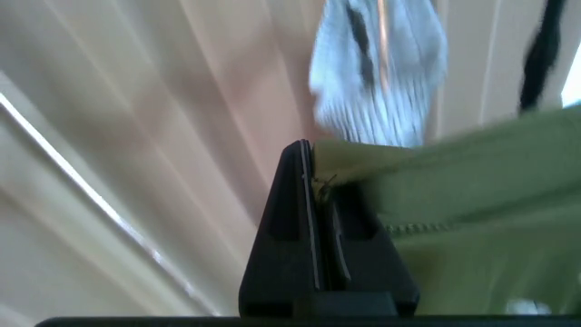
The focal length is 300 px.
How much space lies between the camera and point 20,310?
0.440 m
